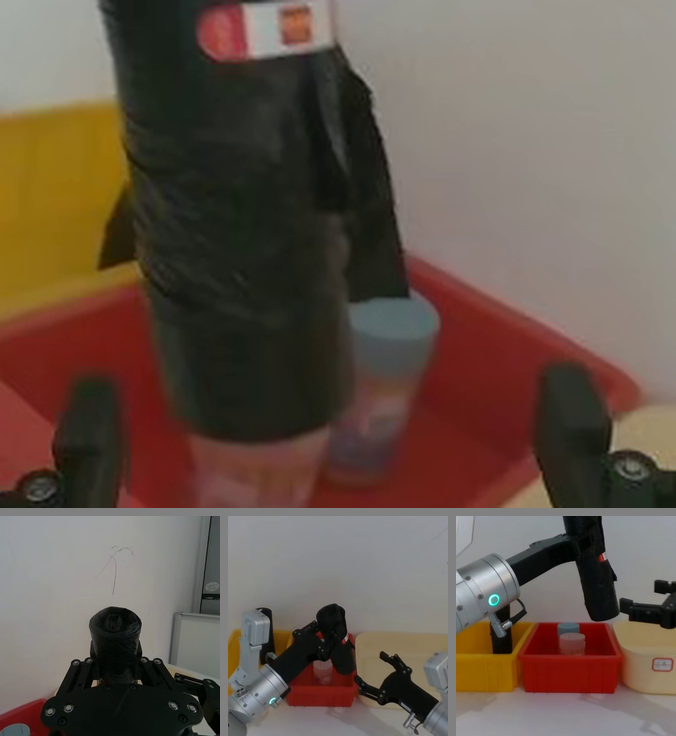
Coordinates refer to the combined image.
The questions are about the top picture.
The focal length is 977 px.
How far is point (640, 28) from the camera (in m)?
0.407
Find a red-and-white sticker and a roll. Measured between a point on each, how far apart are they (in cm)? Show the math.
Red-and-white sticker: pixel (268, 30), depth ~ 18.1 cm
Roll: pixel (226, 114), depth ~ 18.5 cm
Difference across the image ~ 1.7 cm
Depth difference = 18.5 - 18.1 = 0.4 cm
Total distance = sqrt(difference across the image**2 + depth difference**2) = sqrt(1.7**2 + 0.4**2) = 1.7 cm
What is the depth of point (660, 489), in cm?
14.8
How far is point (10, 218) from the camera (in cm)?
56.2
